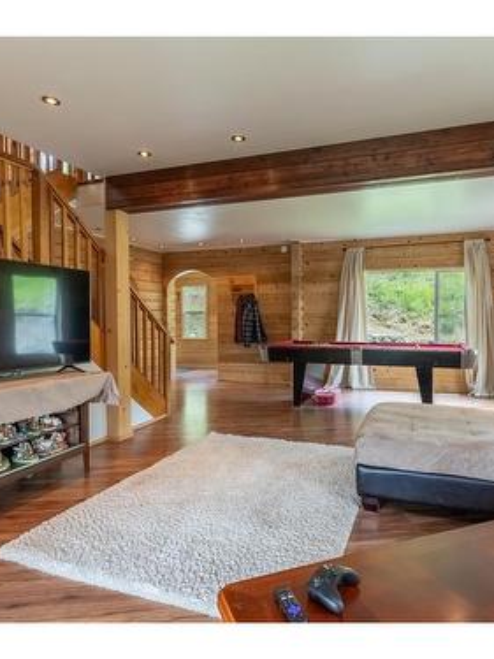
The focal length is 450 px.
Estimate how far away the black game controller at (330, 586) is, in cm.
122.8
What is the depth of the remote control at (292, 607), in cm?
115.2
